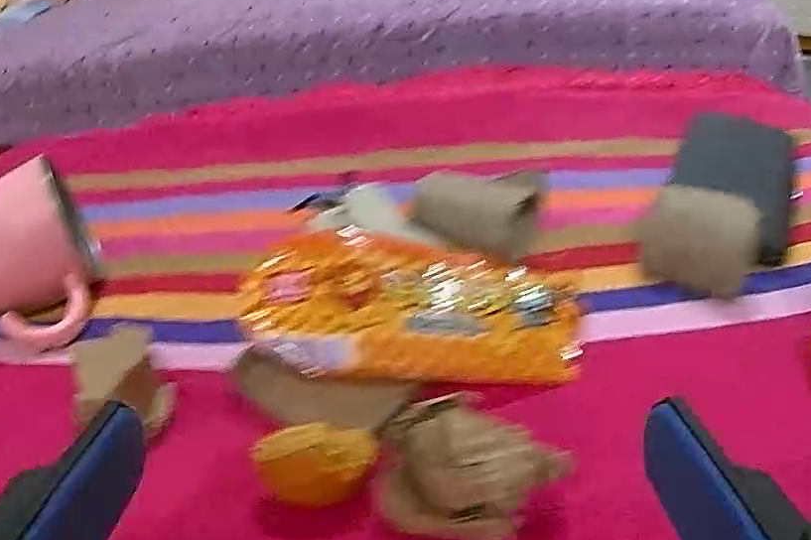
- Which way would a fan aimed from the pink mug seen at (23, 251) at the orange snack wrapper seen at (348, 300) push the air, right or left as seen by the camera?
- Right
- In a 1x2 grid whose cells are indexed by increasing x, which cell contains the pink mug seen at (23, 251), column 0 or column 1?
- Column 0
